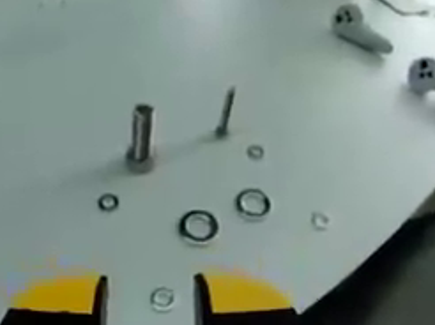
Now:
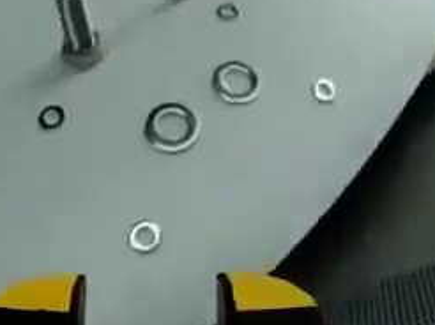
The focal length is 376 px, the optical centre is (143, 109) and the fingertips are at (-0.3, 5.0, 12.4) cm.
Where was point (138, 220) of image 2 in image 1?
[160, 287]
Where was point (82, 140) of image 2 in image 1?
[128, 224]
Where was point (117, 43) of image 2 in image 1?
[167, 159]
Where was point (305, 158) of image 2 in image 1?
[297, 266]
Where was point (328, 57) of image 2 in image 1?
[328, 196]
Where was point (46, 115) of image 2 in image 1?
[104, 200]
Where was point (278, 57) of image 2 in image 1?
[289, 191]
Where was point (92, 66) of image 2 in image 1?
[145, 172]
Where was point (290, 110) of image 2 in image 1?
[293, 230]
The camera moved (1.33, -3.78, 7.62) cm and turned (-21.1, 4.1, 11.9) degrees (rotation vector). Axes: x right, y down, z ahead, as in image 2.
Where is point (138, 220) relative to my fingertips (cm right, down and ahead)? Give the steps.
Match in image 1: (160, 287)
Lens distortion: too large to triangulate
Depth ≈ 22.3 cm
Right of the camera = (x - centre x) * depth / focal length = (138 - 143) * 22.3 / 376 = -0.3 cm
Down from the camera = (y - centre y) * depth / focal length = (220 - 109) * 22.3 / 376 = 6.6 cm
From the fingertips = (right, down, depth) - fingertips = (-0.3, 6.6, 22.3) - (-0.3, 5.0, 12.4) = (0.0, 1.6, 9.9) cm
If I closed now, would that point be between the fingertips? no
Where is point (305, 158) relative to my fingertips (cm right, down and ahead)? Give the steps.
Match in image 1: (297, 266)
Lens distortion: too large to triangulate
Depth ≈ 23.9 cm
Right of the camera ≈ 11.0 cm
Down from the camera ≈ 3.3 cm
From the fingertips = (right, down, depth) - fingertips = (11.0, 3.3, 23.9) - (-0.3, 5.0, 12.4) = (11.3, -1.7, 11.5) cm
If I closed now, would that point be between the fingertips? no
